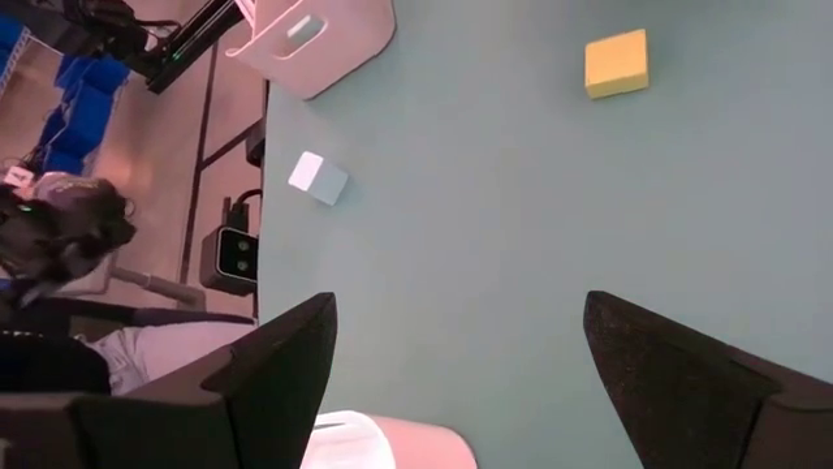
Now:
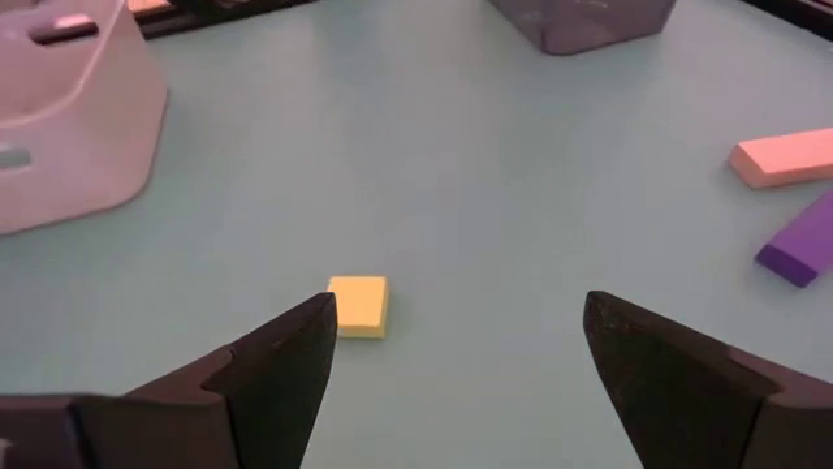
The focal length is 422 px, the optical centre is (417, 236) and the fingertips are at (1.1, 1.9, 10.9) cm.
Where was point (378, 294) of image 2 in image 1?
[641, 46]
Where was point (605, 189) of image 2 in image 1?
out of view
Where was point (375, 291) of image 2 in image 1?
[637, 44]
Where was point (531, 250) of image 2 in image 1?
out of view
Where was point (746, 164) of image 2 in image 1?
out of view
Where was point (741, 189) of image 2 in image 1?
out of view
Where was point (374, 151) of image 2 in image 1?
out of view
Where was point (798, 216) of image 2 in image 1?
out of view
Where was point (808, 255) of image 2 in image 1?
out of view
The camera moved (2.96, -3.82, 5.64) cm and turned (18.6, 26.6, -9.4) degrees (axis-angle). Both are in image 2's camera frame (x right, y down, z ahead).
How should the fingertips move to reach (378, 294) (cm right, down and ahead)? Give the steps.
In image 1: (641, 46)
Lens distortion: small
Without the rotation = (641, 46) rotated by (-18.6, -26.6, 9.4) degrees = (431, 225)
Disparity in y = 225 - 294 = -69 px
Pixels from centre = 225 - 236 = -11 px
Depth = (focal length * move down - pixels from centre * move ahead) / disparity = (422 * (-3.82) - (-11) * 5.64) / (-69) = (-1612.04 - (-62.04)) / (-69) = -1550 / (-69) = 22.5 cm
Right of the camera = (x - centre x) * depth / focal length = (378 - 417) * 22.5 / 422 = -2.1 cm
Down from the camera = (y - centre y) * depth / focal length = (294 - 236) * 22.5 / 422 = 3.1 cm
Offset = (right, down, depth) - fingertips = (-2.1, 3.1, 22.5) - (1.1, 1.9, 10.9) = (-3.2, 1.2, 11.6) cm
Between the fingers? no
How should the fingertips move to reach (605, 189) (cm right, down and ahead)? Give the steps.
In image 1: out of view, so can't triangulate
Estimated depth: about 26.1 cm
Right of the camera = (x - centre x) * depth / focal length = (605 - 417) * 26.1 / 422 = 11.6 cm
Down from the camera = (y - centre y) * depth / focal length = (189 - 236) * 26.1 / 422 = -2.9 cm
Offset = (right, down, depth) - fingertips = (11.6, -2.9, 26.1) - (1.1, 1.9, 10.9) = (10.5, -4.8, 15.2) cm
Between the fingers? no
